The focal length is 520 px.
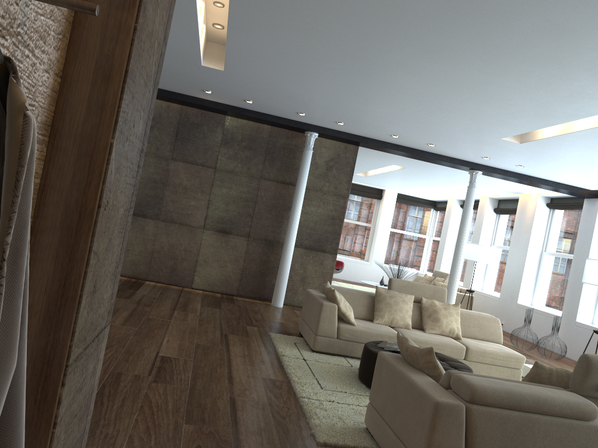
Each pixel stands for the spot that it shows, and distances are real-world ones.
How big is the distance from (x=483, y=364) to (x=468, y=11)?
4115 millimetres

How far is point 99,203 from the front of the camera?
3.08 feet

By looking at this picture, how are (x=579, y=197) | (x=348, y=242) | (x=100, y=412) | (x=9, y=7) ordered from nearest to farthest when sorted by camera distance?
(x=9, y=7), (x=100, y=412), (x=579, y=197), (x=348, y=242)

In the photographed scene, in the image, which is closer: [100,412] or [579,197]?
[100,412]

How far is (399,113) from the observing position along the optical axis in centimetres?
651

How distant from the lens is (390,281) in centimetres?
660

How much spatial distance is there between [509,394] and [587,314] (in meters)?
7.49

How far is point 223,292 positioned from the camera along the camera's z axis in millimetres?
8556

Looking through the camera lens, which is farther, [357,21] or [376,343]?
[376,343]

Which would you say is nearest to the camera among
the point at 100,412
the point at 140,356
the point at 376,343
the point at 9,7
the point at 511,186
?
the point at 9,7

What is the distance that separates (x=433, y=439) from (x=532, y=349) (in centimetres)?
759

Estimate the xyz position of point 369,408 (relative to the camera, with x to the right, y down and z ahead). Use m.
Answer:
(0.50, 1.31, 3.68)

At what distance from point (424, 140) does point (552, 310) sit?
16.4 ft

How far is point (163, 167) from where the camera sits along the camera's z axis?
27.4 feet

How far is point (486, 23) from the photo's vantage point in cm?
360

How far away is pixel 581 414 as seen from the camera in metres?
2.92

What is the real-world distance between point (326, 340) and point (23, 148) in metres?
5.41

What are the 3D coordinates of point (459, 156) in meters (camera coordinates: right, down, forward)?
(2.64, -1.11, 8.49)

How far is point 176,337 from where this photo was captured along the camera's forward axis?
5263 mm

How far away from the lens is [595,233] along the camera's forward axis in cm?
916

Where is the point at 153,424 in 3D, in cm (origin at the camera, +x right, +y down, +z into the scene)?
(-88, 122, 314)

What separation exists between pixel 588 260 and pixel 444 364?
12.9ft

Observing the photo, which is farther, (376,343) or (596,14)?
(376,343)
